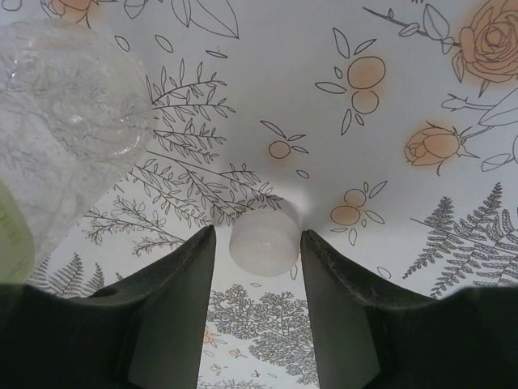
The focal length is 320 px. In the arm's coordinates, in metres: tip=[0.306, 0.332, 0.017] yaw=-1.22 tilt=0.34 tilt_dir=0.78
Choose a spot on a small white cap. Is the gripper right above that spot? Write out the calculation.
Small white cap: pixel (265, 240)
Going straight down, the gripper lands at: (256, 234)
Offset right in the picture ≈ 0.006 m
Offset up in the picture ≈ 0.004 m
Picture right, in the arm's axes = (cos(yaw), sin(yaw)) = (cos(-1.22), sin(-1.22)) = (0.344, -0.939)
Picture up, in the arm's axes = (-sin(yaw), cos(yaw)) = (0.939, 0.344)
Move = offset right × picture right + offset up × picture up = 0.006 × (0.344, -0.939) + 0.004 × (0.939, 0.344) = (0.006, -0.004) m
Target = tip + move = (0.306, 0.332) + (0.006, -0.004) = (0.312, 0.328) m
Length of the move = √(0.006² + (-0.004)²) = 0.007 m
Lined up (within 0.02 m)? 0.007 < 0.02, so yes
